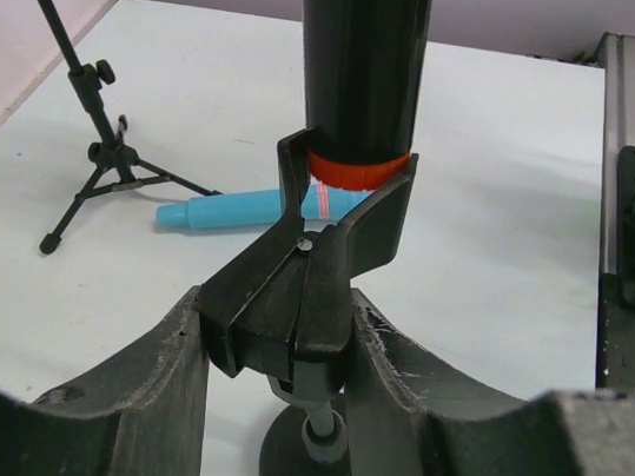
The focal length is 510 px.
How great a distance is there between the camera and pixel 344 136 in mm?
140

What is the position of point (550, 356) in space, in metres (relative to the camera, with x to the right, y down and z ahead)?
(0.196, 0.100, 0.439)

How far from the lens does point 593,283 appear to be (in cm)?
47.9

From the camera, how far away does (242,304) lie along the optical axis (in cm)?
11.9

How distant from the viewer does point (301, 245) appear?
5.19 inches

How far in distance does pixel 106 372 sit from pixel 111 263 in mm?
450

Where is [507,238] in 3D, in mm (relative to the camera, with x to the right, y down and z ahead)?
(185, 1, 508)

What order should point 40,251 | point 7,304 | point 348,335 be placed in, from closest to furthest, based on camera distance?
point 348,335 < point 7,304 < point 40,251

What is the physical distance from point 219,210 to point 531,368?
0.32 m

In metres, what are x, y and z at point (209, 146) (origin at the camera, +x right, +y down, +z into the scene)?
(-0.128, -0.107, 0.588)

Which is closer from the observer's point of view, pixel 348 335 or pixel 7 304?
pixel 348 335

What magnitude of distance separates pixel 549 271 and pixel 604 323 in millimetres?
63

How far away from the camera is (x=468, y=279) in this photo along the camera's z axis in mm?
482

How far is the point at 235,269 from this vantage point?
0.13 metres

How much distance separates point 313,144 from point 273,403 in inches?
12.59

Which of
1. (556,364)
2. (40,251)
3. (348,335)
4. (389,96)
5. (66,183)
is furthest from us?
(66,183)

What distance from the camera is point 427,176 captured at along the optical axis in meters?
0.56

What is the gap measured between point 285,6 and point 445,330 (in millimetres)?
569

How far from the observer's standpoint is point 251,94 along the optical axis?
637mm

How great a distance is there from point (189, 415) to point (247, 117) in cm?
55.2

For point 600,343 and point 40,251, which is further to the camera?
point 40,251

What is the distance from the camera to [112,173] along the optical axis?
0.57m

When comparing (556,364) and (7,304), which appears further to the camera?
(7,304)
